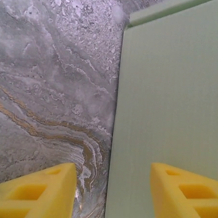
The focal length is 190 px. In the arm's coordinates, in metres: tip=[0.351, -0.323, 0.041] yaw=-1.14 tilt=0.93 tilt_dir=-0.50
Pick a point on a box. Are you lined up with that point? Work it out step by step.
Box: pixel (190, 92)
Where the gripper would land if it went straight down: (81, 163)
Gap right in the image ≈ 0.028 m
Gap up in the image ≈ 0.040 m
Image right, in the arm's axes = (cos(yaw), sin(yaw)) = (cos(-1.14), sin(-1.14)) = (0.418, -0.909)
Image up, in the arm's axes = (-sin(yaw), cos(yaw)) = (0.909, 0.418)
Move = gap right · image right + gap up · image up = 0.028 · (0.418, -0.909) + 0.040 · (0.909, 0.418) = (0.048, -0.009) m
New position = tip + move = (0.351, -0.323) + (0.048, -0.009) = (0.399, -0.332) m
Length of the move = √(0.048² + (-0.009)²) = 0.049 m
Lined up (within 0.02 m)? 0.049 ≥ 0.02, so no
